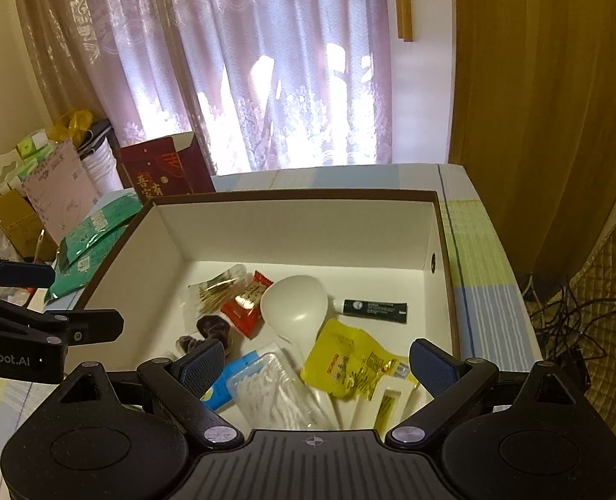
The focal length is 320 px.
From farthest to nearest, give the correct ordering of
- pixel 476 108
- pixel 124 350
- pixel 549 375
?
pixel 476 108 > pixel 124 350 > pixel 549 375

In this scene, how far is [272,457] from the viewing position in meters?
0.048

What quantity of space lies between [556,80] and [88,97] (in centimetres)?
189.4

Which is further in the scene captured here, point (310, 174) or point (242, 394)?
point (310, 174)

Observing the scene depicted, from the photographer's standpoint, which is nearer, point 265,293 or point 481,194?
point 265,293

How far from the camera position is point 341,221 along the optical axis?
346mm

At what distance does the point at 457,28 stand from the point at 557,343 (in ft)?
2.065

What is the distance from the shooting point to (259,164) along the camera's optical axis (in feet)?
5.014

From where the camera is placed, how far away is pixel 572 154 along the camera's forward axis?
1.549ft

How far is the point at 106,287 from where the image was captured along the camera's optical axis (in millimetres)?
299

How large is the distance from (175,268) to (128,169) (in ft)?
0.559

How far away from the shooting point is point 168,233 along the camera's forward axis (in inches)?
16.27

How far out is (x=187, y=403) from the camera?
65 mm

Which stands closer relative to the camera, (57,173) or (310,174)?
(310,174)

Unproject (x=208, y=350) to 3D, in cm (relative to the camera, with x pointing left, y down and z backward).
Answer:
(3.7, 3.7, -11.2)

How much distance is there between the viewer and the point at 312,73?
3.959 ft

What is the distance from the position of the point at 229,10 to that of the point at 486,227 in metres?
1.267

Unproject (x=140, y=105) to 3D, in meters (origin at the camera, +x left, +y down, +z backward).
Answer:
(0.805, -0.700, -1.274)

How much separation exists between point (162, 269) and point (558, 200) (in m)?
0.790

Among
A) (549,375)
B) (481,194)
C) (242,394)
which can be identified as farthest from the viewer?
(481,194)

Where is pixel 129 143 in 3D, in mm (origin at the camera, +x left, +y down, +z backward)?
(936, -570, -1435)

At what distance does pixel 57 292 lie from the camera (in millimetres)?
424

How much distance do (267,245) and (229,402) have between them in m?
0.192
